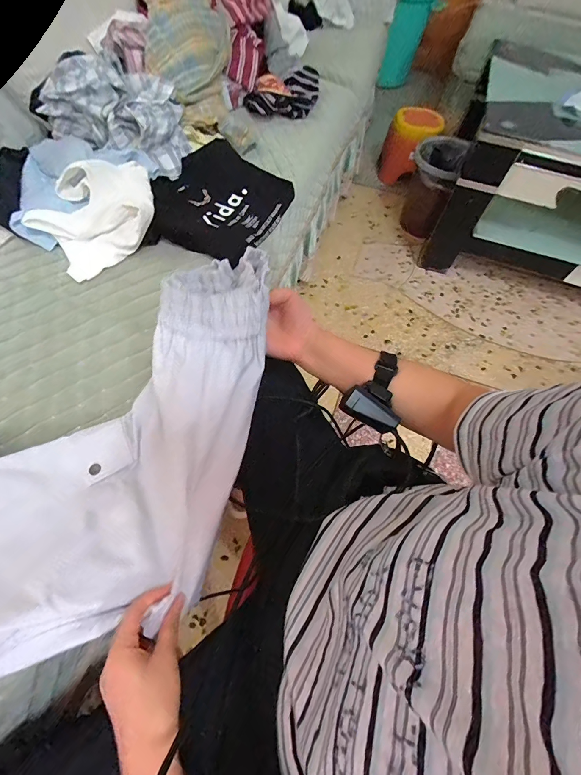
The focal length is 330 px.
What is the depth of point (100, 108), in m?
0.71
